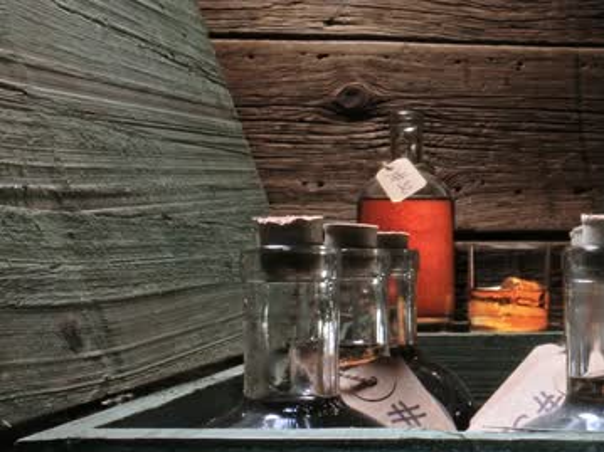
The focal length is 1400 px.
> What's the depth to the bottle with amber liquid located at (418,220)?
1.45 m
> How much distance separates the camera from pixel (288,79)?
1.60 m
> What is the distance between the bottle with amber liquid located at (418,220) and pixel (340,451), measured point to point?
0.73 m
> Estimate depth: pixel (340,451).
0.73 m
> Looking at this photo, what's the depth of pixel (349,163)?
1.61 m
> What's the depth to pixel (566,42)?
1.63 m
